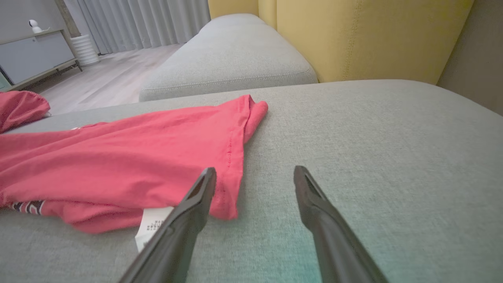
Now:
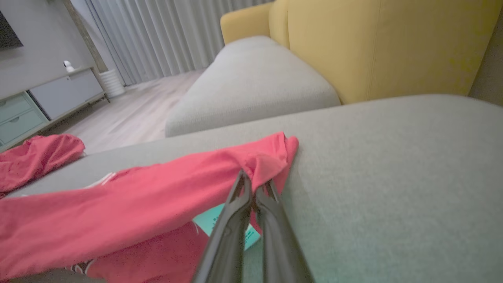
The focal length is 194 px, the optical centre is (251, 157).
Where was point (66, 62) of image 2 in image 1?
[32, 21]
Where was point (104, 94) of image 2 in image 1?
[76, 61]
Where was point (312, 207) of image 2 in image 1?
[273, 161]
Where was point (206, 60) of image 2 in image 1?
[190, 34]
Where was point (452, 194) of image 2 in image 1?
[398, 155]
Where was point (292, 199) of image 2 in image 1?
[255, 154]
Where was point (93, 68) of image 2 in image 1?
[64, 31]
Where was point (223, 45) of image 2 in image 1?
[209, 20]
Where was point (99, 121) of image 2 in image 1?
[68, 90]
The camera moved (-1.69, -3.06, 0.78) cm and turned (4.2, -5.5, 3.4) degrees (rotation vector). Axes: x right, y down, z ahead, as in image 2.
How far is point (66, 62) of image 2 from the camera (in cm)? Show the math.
Same point in image 1: (32, 21)
Lens distortion: too large to triangulate
Depth ≈ 226.2 cm
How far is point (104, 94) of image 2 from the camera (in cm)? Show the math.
Same point in image 1: (76, 61)
Lens distortion: too large to triangulate
Depth ≈ 264.2 cm
